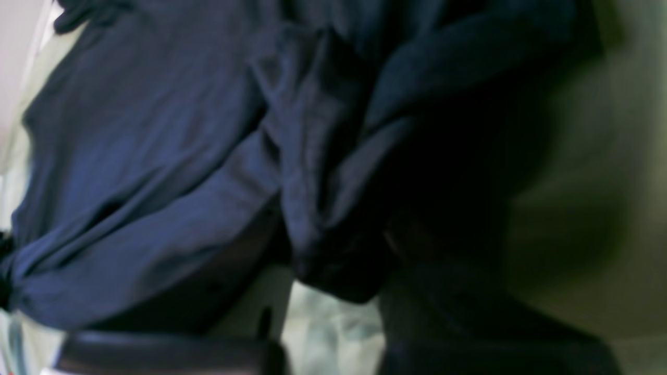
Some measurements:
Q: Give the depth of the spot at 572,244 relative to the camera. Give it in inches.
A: about 3.6 in
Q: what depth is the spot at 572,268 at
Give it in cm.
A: about 9.2 cm
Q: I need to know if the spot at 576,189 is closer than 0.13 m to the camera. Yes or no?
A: yes
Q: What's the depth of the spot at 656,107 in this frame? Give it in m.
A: about 0.083 m
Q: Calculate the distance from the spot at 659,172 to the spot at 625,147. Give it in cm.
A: about 1.1 cm
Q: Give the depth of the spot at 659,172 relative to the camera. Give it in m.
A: about 0.082 m
